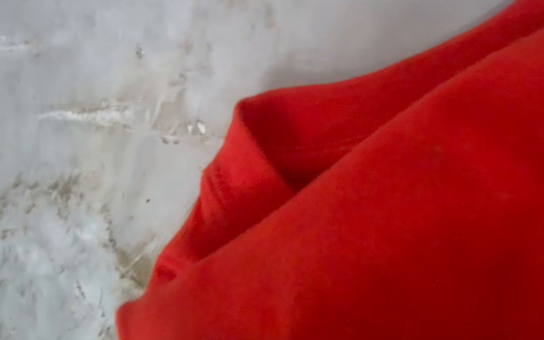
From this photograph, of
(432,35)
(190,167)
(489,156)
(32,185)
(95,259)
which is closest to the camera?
(489,156)

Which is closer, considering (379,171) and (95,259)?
(379,171)

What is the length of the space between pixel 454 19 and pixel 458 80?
0.083ft

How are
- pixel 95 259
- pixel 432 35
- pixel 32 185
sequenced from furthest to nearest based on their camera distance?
pixel 32 185
pixel 95 259
pixel 432 35

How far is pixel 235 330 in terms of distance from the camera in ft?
0.287

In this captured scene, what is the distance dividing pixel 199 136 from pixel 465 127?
3.98 inches

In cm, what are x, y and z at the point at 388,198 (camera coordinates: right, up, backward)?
(2.9, -0.7, -8.2)

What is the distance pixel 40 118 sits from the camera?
0.206m

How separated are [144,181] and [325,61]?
9.2 cm

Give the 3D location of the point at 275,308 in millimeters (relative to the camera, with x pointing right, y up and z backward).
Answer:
(2, -31, -85)

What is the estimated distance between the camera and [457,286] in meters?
0.077

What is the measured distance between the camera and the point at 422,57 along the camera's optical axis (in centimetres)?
9.7

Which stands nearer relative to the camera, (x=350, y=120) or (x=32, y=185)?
(x=350, y=120)

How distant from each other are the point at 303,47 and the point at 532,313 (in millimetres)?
100

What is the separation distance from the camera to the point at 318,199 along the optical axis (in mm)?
89

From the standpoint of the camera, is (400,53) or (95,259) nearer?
(400,53)

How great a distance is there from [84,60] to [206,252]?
12.0 centimetres

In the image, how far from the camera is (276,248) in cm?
8.9

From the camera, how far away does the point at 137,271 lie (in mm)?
165

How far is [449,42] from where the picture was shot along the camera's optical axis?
0.307ft

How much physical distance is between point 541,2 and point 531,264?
0.063 meters

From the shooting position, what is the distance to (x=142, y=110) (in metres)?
0.165

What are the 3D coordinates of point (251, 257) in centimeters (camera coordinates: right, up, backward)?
(-0.4, -2.1, -9.2)
